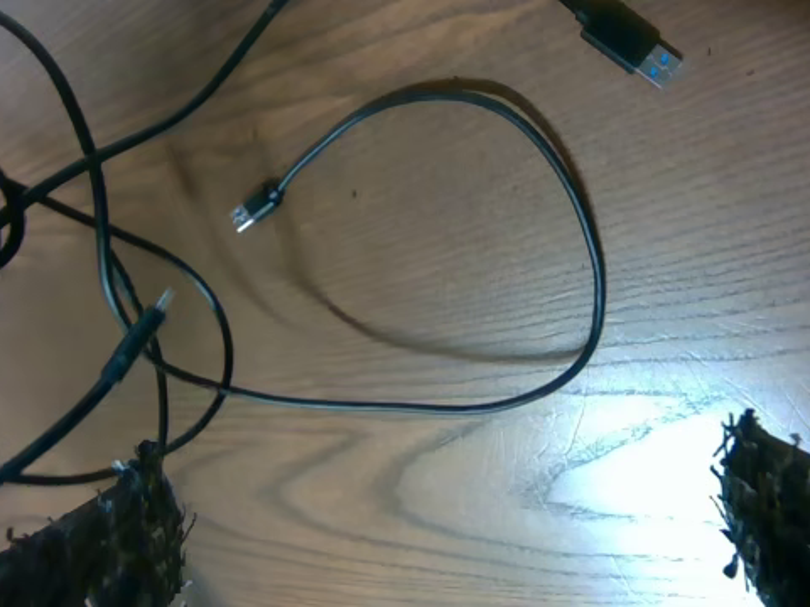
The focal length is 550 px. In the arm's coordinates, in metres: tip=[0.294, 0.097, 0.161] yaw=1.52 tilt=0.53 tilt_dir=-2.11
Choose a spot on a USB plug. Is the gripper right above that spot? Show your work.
USB plug: at (621, 34)
Where the gripper would land: (607, 316)
Gap right in the picture ≈ 0.000 m
Gap up in the picture ≈ 0.116 m
Picture right, in the arm's axes = (cos(yaw), sin(yaw)) = (cos(1.52), sin(1.52)) = (0.051, 0.999)
Picture up, in the arm's axes = (-sin(yaw), cos(yaw)) = (-0.999, 0.051)
Move = gap right · picture right + gap up · picture up = 0.000 · (0.051, 0.999) + 0.116 · (-0.999, 0.051) = (-0.116, 0.006) m
Goal = tip + move = (0.294, 0.097) + (-0.116, 0.006) = (0.178, 0.103) m
Length of the move = √((-0.116)² + 0.006²) = 0.116 m
Lined up (within 0.02 m)? 0.116 ≥ 0.02, so no
